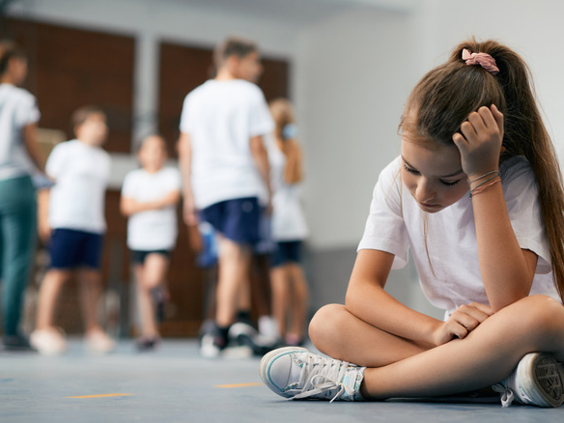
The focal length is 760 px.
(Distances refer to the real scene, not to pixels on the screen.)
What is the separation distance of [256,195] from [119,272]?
4853mm

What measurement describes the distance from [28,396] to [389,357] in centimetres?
66

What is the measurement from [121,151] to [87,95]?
2.34 feet

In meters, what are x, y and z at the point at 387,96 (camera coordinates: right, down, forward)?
(1.17, -1.28, 8.45)

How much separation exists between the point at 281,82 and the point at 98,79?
2346 mm

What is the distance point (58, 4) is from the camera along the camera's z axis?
823 cm

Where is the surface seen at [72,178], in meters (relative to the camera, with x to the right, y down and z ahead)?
(-1.05, -0.17, 3.86)

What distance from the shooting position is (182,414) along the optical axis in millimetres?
1075

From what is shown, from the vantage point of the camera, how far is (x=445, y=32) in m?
7.71

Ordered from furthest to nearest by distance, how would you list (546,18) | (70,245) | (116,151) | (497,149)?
1. (116,151)
2. (546,18)
3. (70,245)
4. (497,149)

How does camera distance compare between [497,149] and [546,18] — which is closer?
[497,149]

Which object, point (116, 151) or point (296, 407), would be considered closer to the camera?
point (296, 407)

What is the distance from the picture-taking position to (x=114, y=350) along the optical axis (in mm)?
4022

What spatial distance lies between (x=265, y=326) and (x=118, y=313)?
3411 mm

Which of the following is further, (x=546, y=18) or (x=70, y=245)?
(x=546, y=18)

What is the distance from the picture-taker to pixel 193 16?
8923mm

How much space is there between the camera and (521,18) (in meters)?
6.78

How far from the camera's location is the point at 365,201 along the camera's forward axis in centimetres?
873

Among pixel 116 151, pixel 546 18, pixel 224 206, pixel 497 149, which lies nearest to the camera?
pixel 497 149

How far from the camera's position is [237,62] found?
3302mm

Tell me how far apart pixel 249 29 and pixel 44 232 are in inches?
217

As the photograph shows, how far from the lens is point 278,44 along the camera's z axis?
31.4ft

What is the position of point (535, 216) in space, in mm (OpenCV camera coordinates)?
(407, 9, 1221)
